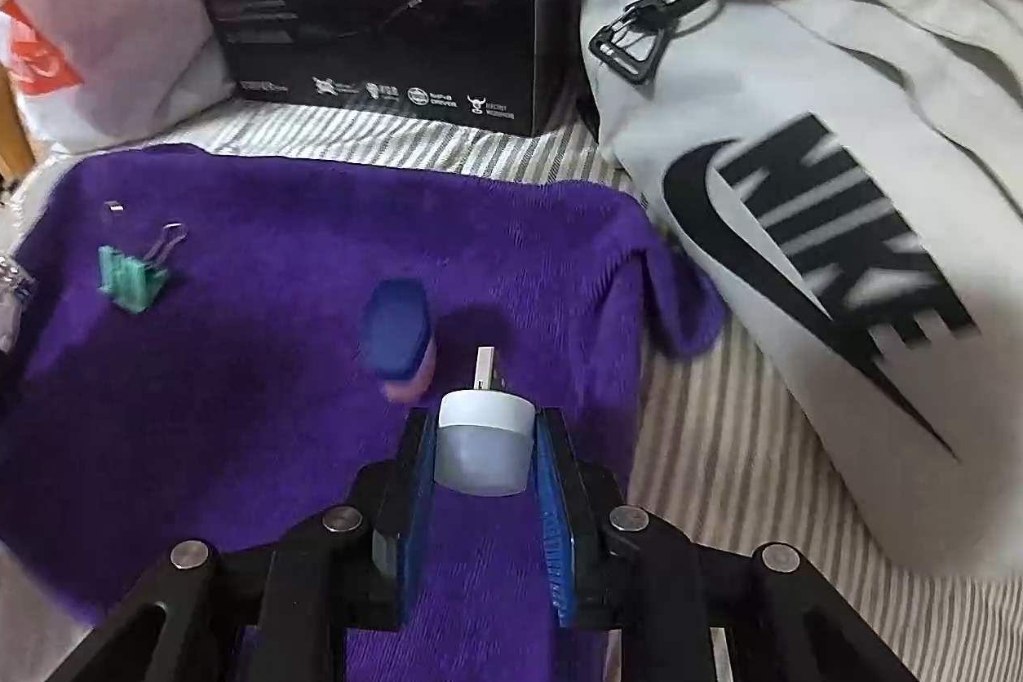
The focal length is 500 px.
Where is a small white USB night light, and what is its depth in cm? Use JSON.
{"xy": [484, 448], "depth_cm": 10.6}
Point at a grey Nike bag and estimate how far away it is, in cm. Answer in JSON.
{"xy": [843, 199], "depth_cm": 11.6}
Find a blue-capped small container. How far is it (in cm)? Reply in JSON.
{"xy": [399, 342], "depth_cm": 15.6}
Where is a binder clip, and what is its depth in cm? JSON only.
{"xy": [134, 276], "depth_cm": 19.9}
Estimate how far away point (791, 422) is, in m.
0.170
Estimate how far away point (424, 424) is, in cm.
10.8
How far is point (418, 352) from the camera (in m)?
0.156
